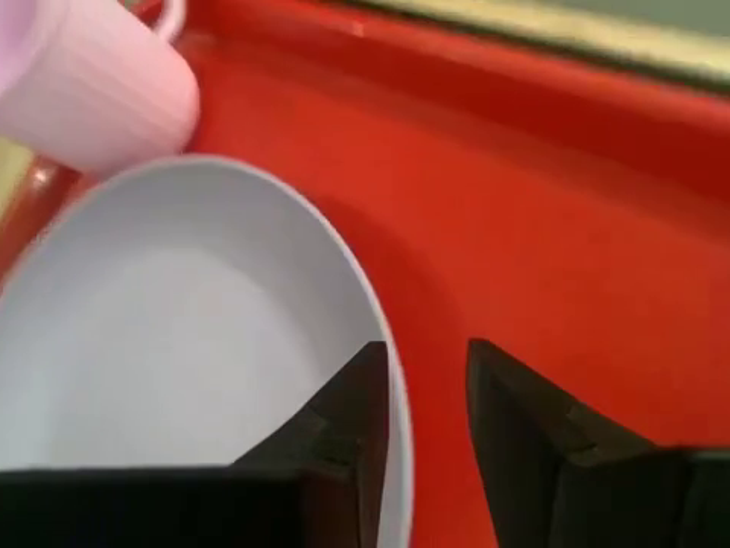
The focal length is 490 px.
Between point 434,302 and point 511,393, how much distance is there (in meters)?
0.120

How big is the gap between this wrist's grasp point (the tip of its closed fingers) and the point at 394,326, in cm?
9.0

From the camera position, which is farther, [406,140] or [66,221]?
[66,221]

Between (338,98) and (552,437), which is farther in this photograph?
(338,98)

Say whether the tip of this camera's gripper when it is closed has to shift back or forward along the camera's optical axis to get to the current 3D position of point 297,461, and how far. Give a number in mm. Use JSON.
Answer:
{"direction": "back", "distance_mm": 52}

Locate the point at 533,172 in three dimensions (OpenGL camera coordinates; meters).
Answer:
(0.065, 0.039, -0.190)

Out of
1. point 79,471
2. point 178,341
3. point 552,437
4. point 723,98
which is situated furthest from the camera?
point 178,341

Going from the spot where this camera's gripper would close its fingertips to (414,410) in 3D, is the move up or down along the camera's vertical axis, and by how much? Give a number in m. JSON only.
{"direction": "down", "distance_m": 0.032}

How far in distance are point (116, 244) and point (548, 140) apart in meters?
0.212

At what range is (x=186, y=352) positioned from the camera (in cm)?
23.7

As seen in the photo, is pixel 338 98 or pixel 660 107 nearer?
pixel 660 107

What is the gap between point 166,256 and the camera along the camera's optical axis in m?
0.253

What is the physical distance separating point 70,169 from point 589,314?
311mm

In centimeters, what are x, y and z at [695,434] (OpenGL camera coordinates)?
(10.0, -4.8, -14.5)

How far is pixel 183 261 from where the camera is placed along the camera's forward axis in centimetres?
24.9

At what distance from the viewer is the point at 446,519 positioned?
0.560ft

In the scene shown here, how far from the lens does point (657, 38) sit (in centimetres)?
18.2

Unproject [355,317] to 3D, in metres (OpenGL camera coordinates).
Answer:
(-0.004, -0.016, -0.181)

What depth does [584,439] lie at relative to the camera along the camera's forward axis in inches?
2.41

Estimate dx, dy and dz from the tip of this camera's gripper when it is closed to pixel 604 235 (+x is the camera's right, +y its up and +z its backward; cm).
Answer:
(7.2, 3.3, -6.4)

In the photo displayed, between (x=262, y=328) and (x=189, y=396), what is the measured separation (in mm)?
49

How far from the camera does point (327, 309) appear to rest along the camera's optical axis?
198 millimetres

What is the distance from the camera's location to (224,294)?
235 mm

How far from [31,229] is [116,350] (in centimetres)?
12.3

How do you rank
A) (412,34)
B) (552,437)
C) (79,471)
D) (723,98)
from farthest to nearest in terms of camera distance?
(412,34) → (723,98) → (552,437) → (79,471)

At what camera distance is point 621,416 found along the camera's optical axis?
0.510 ft

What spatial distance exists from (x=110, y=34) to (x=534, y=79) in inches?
7.34
